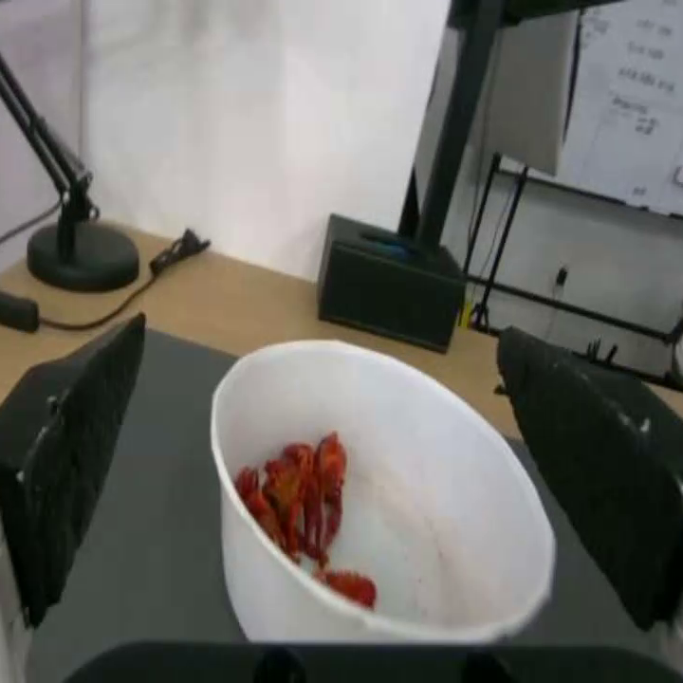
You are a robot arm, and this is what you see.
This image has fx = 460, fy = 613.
### Find which of the black box at pixel (380, 286) and the whiteboard at pixel (653, 136) lies farther from the camera.
whiteboard

### What is the real-world size of the black box at pixel (380, 286) at its longest, in millimetres? Digits only.
207

### Distance from the whiteboard at pixel (653, 136) to the black box at pixel (380, 286), in millimetres? Digits only.
2759

### How far does the camera sit from the bowl at pixel (444, 523), in millimetres? Digits only.
375

